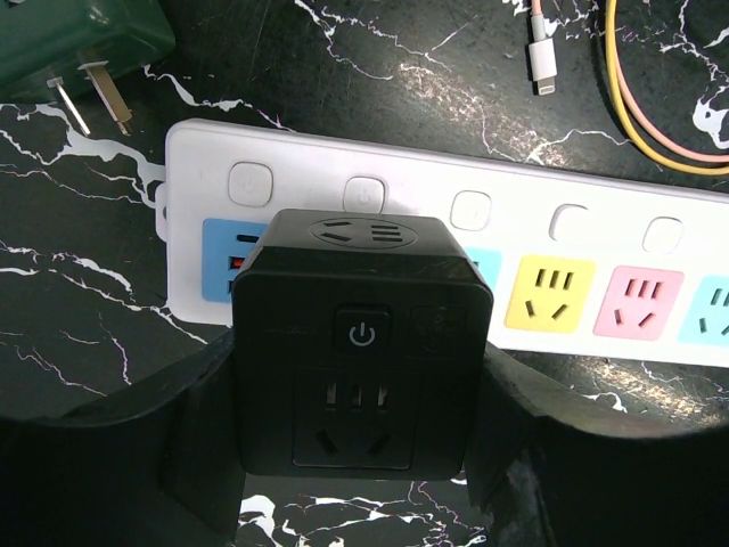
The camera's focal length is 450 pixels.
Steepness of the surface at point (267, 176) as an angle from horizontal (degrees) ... 2
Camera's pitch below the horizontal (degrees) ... 69
